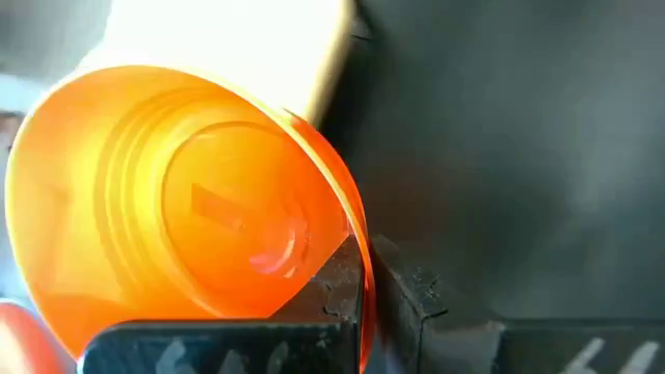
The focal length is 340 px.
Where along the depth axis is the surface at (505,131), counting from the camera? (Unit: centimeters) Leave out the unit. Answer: 19.6
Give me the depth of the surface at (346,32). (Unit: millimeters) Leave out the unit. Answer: 196
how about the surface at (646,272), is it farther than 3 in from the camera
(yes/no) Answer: Yes
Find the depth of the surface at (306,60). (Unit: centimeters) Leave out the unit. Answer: 19.8
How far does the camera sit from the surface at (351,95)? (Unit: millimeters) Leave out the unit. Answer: 236
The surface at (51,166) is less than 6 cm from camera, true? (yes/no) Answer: No
